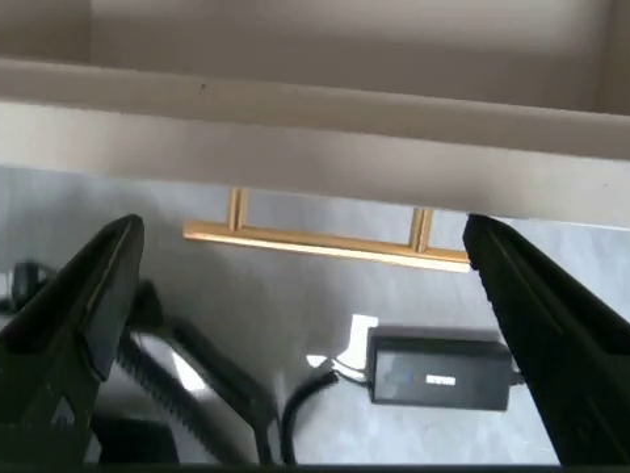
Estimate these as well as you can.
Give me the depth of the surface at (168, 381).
0.449 meters

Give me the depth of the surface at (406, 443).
0.784 meters

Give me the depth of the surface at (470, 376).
0.716 meters

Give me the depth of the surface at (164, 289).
0.701 meters

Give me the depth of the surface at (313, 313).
0.715 meters

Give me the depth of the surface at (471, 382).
0.719 meters

